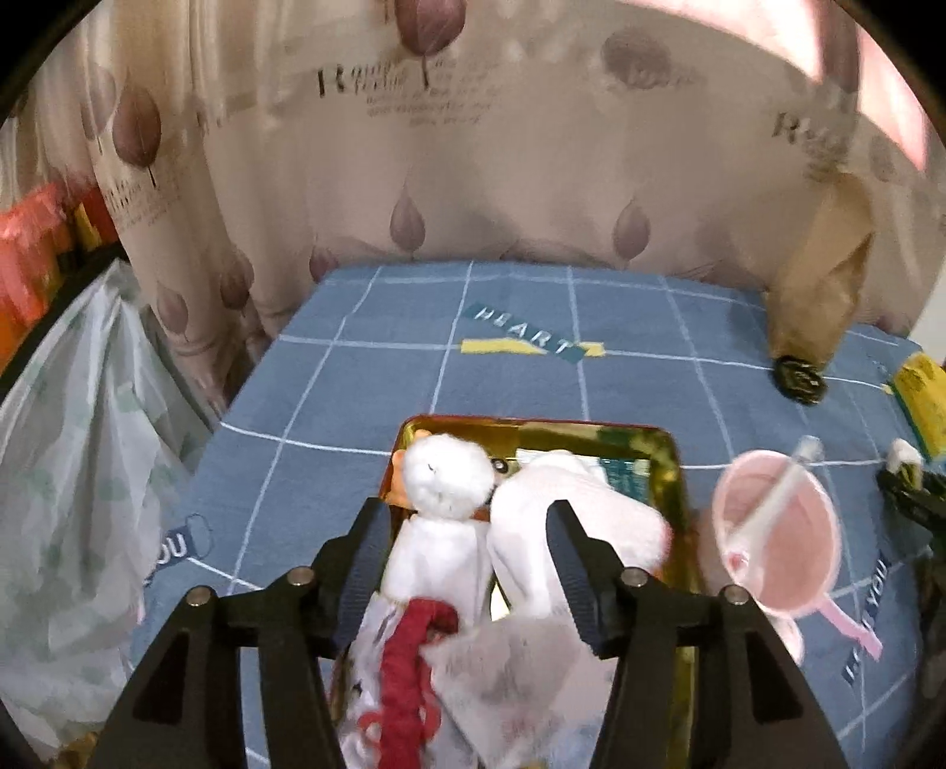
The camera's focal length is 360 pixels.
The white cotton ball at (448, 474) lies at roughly 16.6 cm from the camera.
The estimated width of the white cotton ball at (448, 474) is 4.5 cm.
